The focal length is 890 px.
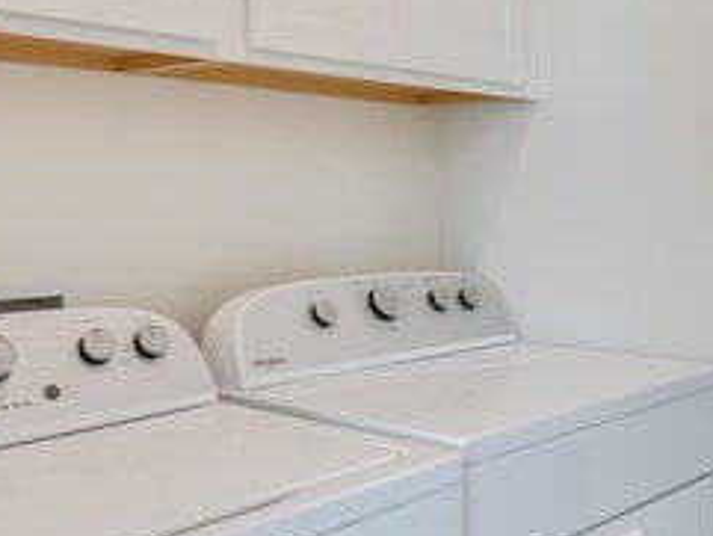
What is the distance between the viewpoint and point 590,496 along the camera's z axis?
4.56 feet

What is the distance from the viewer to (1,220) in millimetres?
1638

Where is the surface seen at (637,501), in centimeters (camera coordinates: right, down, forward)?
(48, 40, 148)

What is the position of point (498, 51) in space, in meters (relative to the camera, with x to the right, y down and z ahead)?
(0.31, -0.47, 1.90)

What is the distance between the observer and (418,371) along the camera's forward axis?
1.76 metres

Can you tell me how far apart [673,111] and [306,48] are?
2.45ft

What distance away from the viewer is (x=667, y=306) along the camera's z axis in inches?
70.4

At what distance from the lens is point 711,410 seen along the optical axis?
5.40 ft

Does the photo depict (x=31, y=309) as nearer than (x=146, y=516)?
No

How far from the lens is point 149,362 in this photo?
156 cm

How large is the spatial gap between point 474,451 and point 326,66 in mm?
762

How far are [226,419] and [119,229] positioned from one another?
46 cm

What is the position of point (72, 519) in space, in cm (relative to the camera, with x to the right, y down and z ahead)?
(-28, 26, 107)

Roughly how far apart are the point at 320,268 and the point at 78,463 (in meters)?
0.82

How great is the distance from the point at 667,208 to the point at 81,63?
1.13m

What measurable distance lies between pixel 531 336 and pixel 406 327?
339 mm

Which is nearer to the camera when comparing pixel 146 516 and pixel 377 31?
pixel 146 516

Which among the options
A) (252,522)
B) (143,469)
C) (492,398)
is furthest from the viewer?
(492,398)

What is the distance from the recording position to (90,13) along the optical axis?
1.38 metres

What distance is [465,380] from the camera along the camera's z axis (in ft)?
5.42

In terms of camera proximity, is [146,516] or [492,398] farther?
[492,398]

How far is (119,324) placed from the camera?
5.11ft

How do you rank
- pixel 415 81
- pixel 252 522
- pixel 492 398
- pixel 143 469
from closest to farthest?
pixel 252 522 < pixel 143 469 < pixel 492 398 < pixel 415 81
